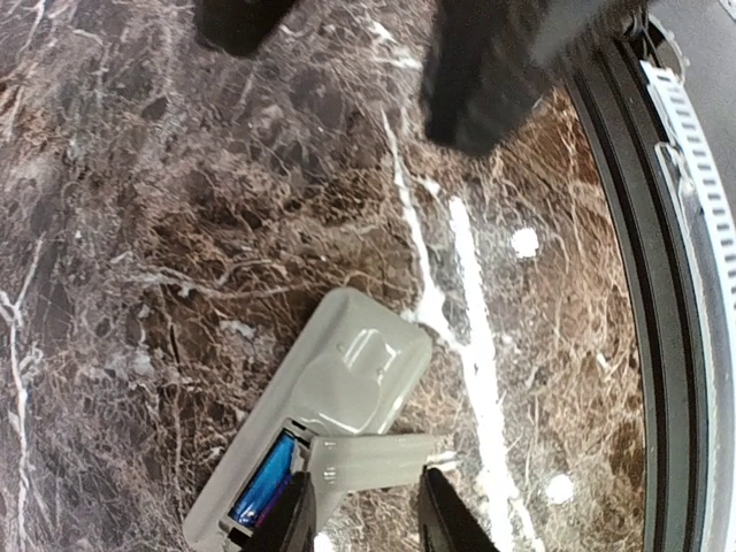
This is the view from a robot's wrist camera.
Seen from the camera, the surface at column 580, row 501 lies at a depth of 0.154 m.
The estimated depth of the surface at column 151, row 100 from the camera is 0.185 m.
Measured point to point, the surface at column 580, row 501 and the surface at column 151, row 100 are 0.312 m apart.
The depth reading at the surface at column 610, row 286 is 0.176 m.
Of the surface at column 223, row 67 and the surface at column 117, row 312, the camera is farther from the surface at column 223, row 67.
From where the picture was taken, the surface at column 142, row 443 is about 0.151 m away.
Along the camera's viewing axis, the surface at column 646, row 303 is 0.176 m out.
